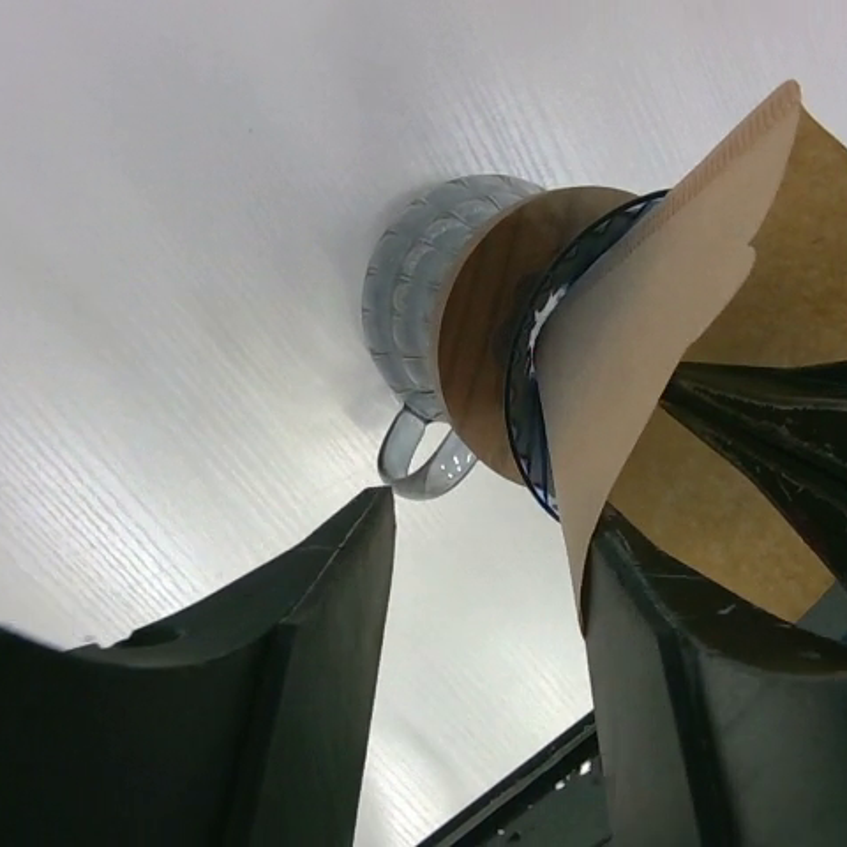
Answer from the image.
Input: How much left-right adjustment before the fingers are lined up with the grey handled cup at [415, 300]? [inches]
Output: Left: 1 in.
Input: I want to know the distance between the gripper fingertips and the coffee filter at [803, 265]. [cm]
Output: 11 cm.
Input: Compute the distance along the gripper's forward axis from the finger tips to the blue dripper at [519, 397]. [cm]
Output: 3 cm.
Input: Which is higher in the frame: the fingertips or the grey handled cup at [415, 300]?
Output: The grey handled cup at [415, 300].
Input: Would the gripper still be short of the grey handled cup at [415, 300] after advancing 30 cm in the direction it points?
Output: No.
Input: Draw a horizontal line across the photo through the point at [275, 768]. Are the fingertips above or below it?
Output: Above.
